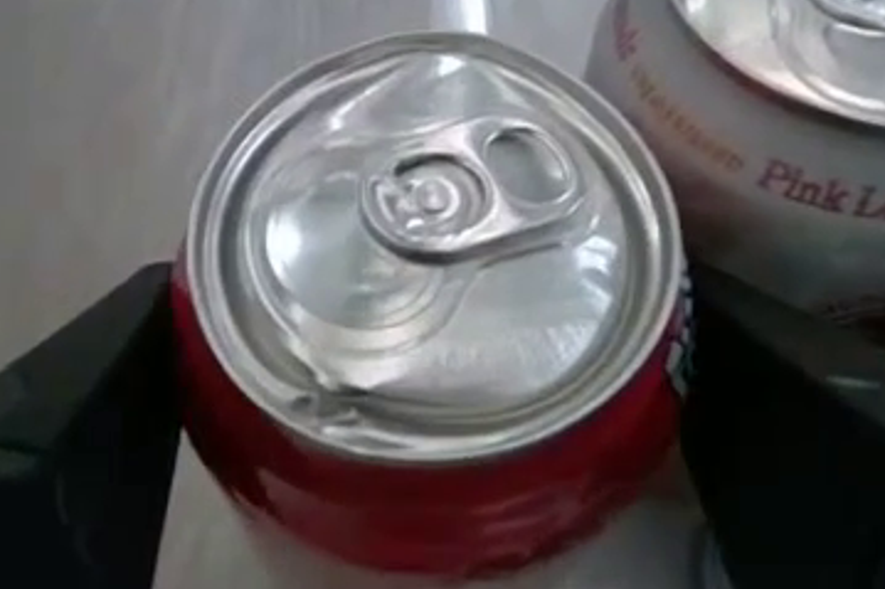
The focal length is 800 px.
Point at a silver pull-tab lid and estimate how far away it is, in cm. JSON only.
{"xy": [432, 292], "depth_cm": 8.3}
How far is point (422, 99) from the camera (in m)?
0.10
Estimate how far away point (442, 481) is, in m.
0.08
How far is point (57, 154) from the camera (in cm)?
26.9
